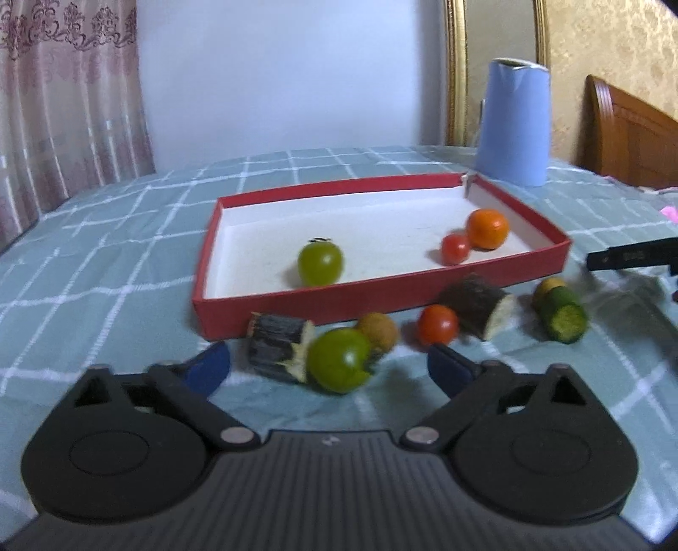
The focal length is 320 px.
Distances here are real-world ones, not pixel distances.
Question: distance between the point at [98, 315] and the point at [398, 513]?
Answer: Roughly 0.258m

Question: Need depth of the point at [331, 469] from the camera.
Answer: Roughly 0.051m

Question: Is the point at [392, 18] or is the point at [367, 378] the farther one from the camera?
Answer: The point at [392, 18]

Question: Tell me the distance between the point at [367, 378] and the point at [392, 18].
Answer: Roughly 1.147m

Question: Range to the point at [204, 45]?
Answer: Roughly 0.888m

